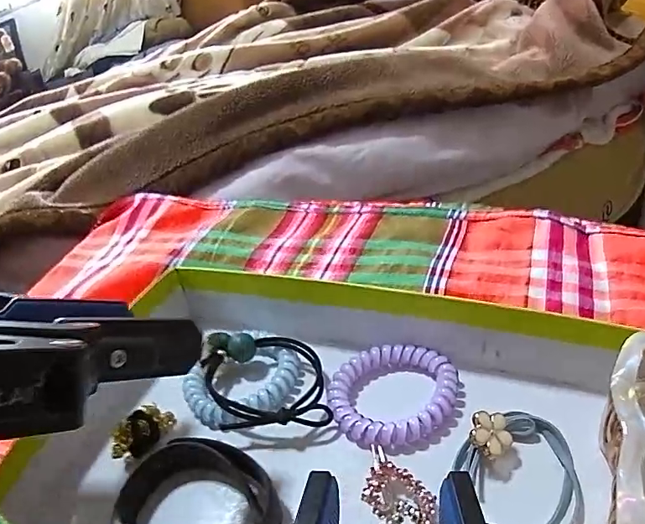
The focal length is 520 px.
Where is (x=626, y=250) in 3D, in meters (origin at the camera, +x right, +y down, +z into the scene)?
(0.166, -0.013, 0.251)

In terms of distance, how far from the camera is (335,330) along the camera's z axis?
0.23m

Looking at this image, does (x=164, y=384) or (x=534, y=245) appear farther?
(x=534, y=245)

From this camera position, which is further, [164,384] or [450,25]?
[450,25]

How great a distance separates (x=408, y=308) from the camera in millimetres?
209

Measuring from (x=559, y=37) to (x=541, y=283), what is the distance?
1.972 ft

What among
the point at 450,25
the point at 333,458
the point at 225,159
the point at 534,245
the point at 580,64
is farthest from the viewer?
the point at 450,25

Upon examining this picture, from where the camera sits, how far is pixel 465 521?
88 mm

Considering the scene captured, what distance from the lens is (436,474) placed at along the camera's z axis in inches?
6.57

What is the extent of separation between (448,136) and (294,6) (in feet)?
3.13

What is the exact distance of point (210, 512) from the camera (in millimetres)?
168

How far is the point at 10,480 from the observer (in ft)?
0.54

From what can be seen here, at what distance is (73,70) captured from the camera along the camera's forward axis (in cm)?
200.1

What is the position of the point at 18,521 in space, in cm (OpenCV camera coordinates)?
(-12.6, 9.4, 16.1)

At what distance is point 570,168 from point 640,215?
219 mm

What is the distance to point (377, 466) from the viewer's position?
0.17 meters

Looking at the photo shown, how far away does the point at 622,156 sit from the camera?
714mm

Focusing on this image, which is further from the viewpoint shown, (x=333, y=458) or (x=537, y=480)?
(x=333, y=458)

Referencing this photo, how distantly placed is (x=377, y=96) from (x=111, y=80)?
33.24 inches

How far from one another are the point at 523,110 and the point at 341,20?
0.75 m

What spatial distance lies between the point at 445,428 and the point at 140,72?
109.2 centimetres

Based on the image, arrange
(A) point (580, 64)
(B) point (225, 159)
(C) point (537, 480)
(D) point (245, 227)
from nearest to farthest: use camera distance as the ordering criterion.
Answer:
(C) point (537, 480)
(D) point (245, 227)
(B) point (225, 159)
(A) point (580, 64)

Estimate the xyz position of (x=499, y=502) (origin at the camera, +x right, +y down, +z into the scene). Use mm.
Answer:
(59, 80, 152)
